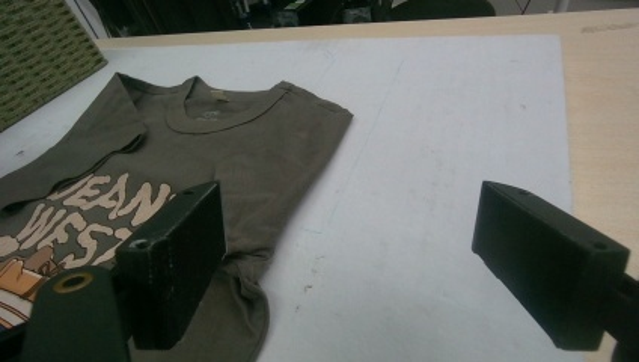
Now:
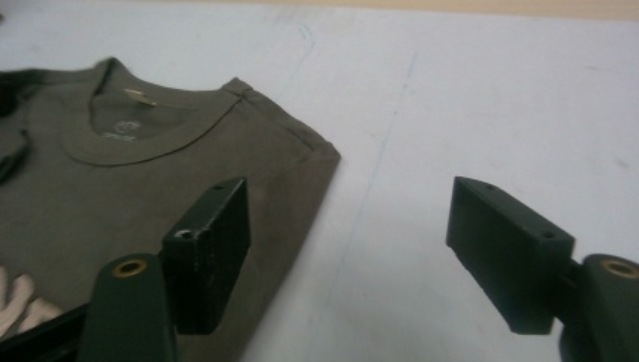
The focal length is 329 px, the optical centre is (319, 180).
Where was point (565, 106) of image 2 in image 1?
[493, 79]
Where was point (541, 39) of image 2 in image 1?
[483, 46]
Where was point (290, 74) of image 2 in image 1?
[318, 77]
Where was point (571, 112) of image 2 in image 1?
[497, 81]
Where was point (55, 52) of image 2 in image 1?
[151, 79]
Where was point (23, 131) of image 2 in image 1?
[143, 123]
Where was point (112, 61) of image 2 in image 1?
[196, 78]
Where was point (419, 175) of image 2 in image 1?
[402, 119]
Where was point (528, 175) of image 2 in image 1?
[467, 113]
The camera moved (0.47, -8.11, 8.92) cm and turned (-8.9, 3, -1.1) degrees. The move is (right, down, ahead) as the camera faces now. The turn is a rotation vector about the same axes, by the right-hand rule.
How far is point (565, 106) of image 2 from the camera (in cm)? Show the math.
Same point in image 1: (493, 79)
Lens distortion: small
Corrected for the turn = (493, 79) rotated by (8.9, -3, 1.1) degrees = (484, 27)
Parallax in x = 484 − 565 = -81 px
Pixels from centre = 484 − 319 = 165 px
Depth = (focal length × move right − pixels from centre × move ahead) ÷ parallax = (329 × 0.47 − 165 × 8.92) ÷ (-81) = (154.63 − 1471.8) ÷ (-81) = -1317.17 ÷ (-81) = 16.3 cm
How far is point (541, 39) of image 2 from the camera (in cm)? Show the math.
Same point in image 1: (483, 46)
Lens distortion: small
Corrected for the turn = (483, 46) rotated by (8.9, -3, 1.1) degrees = (477, -10)
Parallax in x = 477 − 541 = -64 px
Pixels from centre = 477 − 319 = 158 px
Depth = (focal length × move right − pixels from centre × move ahead) ÷ parallax = (329 × 0.47 − 158 × 8.92) ÷ (-64) = (154.63 − 1409.36) ÷ (-64) = -1254.73 ÷ (-64) = 19.6 cm
